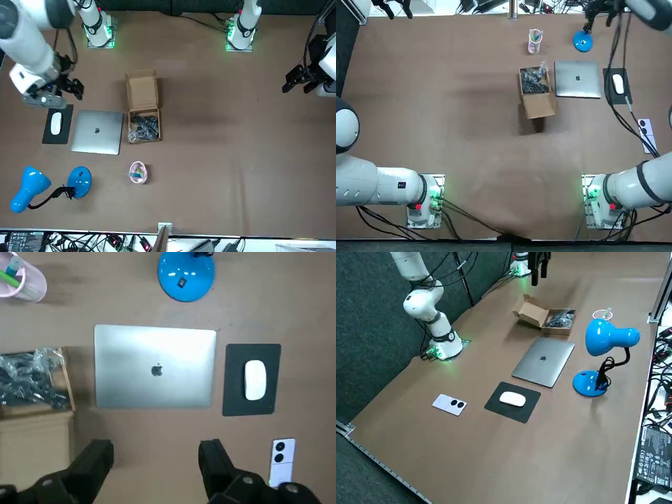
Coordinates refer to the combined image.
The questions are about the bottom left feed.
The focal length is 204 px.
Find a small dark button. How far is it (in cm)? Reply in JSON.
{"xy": [181, 283], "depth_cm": 46.4}
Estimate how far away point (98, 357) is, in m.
0.501
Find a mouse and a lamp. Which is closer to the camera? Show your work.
Mouse: at (255, 379), depth ~ 54.9 cm
Lamp: at (186, 273), depth ~ 48.9 cm
Compare the depths: 48.9 < 54.9
Closer to the camera: lamp
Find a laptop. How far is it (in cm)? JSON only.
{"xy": [155, 367], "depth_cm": 52.5}
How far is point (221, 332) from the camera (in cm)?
53.5
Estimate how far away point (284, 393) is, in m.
0.597
